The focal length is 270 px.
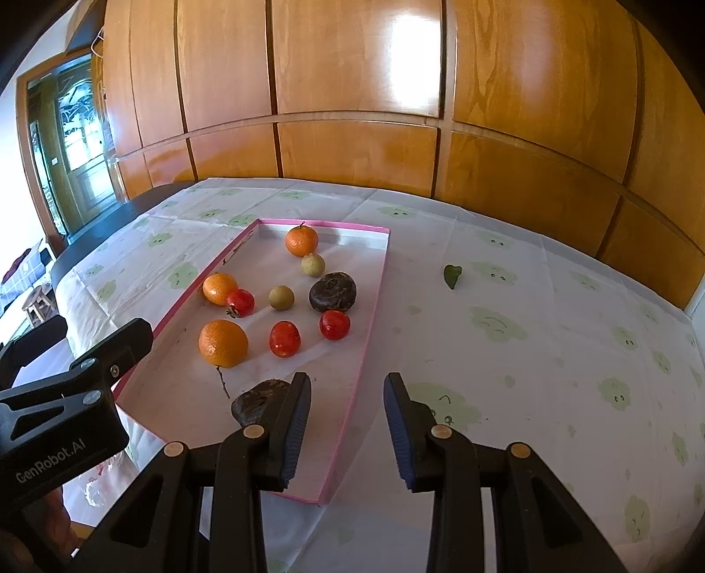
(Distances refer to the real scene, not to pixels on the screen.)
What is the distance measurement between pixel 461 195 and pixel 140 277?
590mm

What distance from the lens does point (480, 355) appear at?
22.9 centimetres

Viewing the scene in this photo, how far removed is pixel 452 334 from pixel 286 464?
21.8 cm

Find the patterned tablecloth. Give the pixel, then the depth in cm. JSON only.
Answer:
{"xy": [529, 353], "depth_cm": 22.9}

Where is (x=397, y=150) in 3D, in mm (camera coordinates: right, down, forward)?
(101, -311, 465)

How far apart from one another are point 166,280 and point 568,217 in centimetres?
70.4

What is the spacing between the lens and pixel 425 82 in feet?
1.14

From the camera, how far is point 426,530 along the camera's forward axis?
125 millimetres

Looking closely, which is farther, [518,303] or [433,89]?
[433,89]

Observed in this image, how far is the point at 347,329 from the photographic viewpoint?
0.751 ft

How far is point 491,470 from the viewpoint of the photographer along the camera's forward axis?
0.06 metres

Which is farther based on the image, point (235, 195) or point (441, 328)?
point (235, 195)

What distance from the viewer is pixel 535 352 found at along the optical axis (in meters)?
0.23

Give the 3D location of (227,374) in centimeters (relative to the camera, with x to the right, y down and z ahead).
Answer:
(-10.2, 5.7, 21.1)

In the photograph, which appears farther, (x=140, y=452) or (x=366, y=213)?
(x=366, y=213)

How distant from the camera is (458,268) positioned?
307mm

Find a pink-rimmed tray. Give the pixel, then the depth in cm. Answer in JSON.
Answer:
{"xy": [260, 260], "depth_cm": 32.7}

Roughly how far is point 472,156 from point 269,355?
47.8 centimetres

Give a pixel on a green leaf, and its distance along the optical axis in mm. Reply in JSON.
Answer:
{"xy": [453, 276], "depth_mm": 301}

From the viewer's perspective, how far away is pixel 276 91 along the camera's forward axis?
18.15 inches
